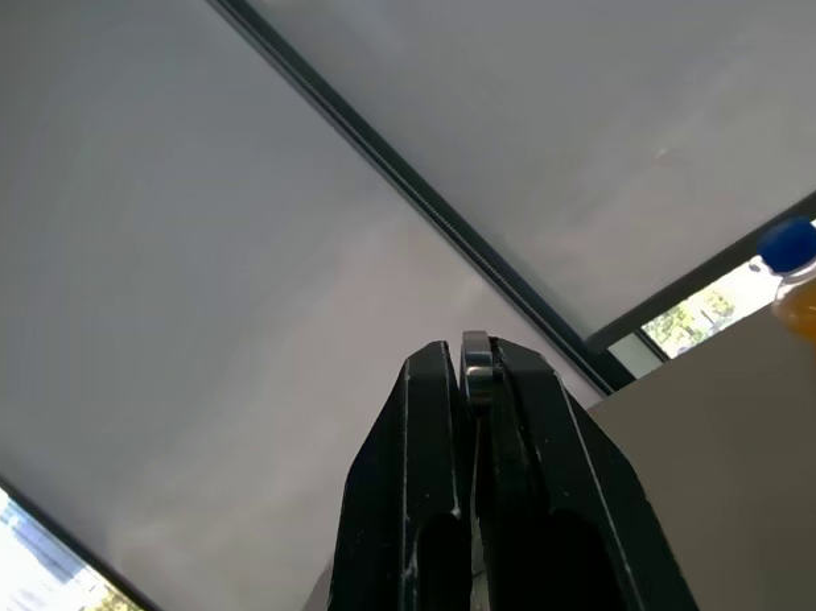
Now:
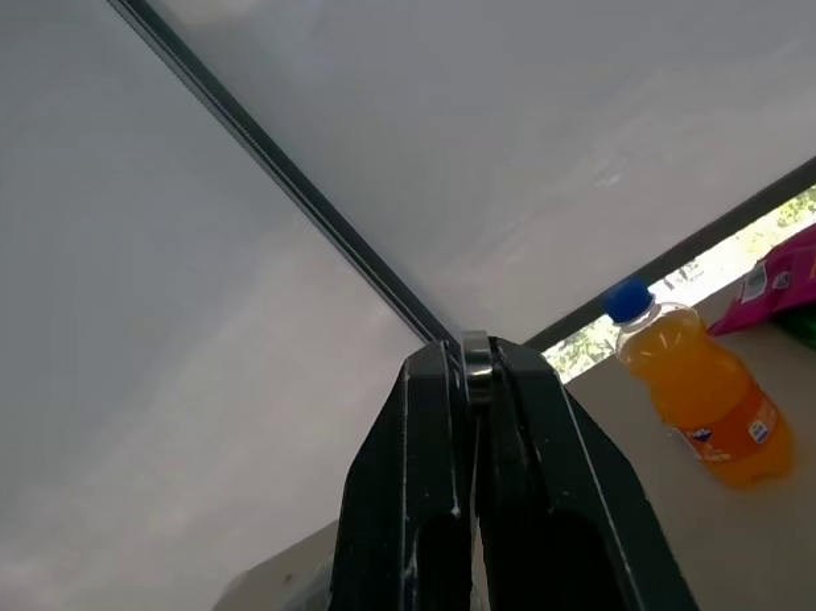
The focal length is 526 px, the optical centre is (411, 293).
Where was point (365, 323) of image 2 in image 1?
[456, 298]
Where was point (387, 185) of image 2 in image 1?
[477, 151]
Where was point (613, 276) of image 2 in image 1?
[734, 235]
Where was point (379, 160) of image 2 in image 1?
[467, 125]
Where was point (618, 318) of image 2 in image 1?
[780, 267]
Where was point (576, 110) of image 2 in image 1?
[690, 48]
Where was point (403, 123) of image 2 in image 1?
[492, 82]
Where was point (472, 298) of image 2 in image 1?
[570, 267]
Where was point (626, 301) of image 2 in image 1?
[792, 245]
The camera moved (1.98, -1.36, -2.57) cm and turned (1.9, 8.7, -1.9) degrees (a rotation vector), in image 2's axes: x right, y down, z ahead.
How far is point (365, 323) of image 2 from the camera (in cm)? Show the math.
Match in image 1: (456, 298)
Lens distortion: small
Corrected for the turn = (456, 298) rotated by (-1.9, -8.7, 1.9) degrees = (376, 316)
Disparity in x = 376 - 365 = 11 px
Pixels from centre = 376 - 411 = -35 px
Depth = (focal length × move right - pixels from centre × move ahead) / disparity = (526 × 1.98 - (-35) × (-2.57)) / 11 = (1041.48 - 89.95) / 11 = 951.53 / 11 = 86.5 cm
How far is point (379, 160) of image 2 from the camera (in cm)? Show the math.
Match in image 1: (467, 125)
Lens distortion: small
Corrected for the turn = (467, 125) rotated by (-1.9, -8.7, 1.9) degrees = (392, 145)
Disparity in y = 145 - 160 = -15 px
Pixels from centre = 145 - 293 = -148 px
Depth = (focal length × move down - pixels from centre × move ahead) / disparity = (526 × (-1.36) - (-148) × (-2.57)) / (-15) = (-715.36 - 380.36) / (-15) = -1095.72 / (-15) = 73.0 cm
